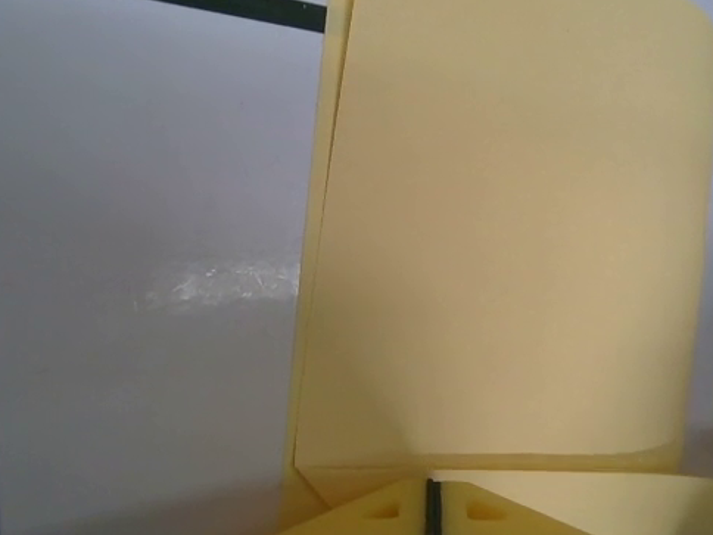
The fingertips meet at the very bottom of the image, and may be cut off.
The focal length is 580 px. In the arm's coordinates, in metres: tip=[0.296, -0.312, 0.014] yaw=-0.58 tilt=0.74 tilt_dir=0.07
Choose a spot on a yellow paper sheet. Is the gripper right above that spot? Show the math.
Yellow paper sheet: pixel (503, 270)
Where the gripper would land: (415, 498)
Error right in the picture ~ 0.018 m
Error up in the picture ~ 0.038 m
Picture right, in the arm's axes = (cos(yaw), sin(yaw)) = (cos(-0.58), sin(-0.58)) = (0.836, -0.548)
Picture up, in the arm's axes = (-sin(yaw), cos(yaw)) = (0.548, 0.836)
Move = error right * picture right + error up * picture up = 0.018 * (0.836, -0.548) + 0.038 * (0.548, 0.836) = (0.036, 0.022) m
Target = tip + move = (0.296, -0.312) + (0.036, 0.022) = (0.332, -0.290) m
Distance to move = sqrt(0.036**2 + 0.022**2) = 0.042 m
Lined up (within 0.02 m)? 0.042 >= 0.02, so no
